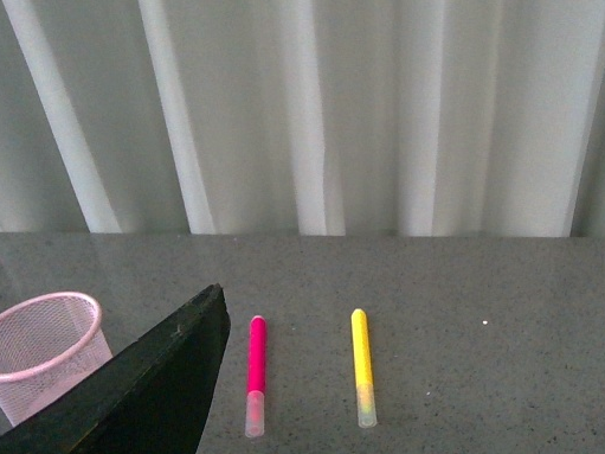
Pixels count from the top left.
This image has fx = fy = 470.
sideways and up-down fingertip shift to the pink pen seen at x=253, y=373 (cm; positive means right and up) = (-11.9, -28.6)
the cup seen at x=43, y=350 left/right of gripper = left
the pink pen seen at x=253, y=373 distance along gripper axis (cm) = 21.4
the cup seen at x=43, y=350 depth (cm) = 39.1
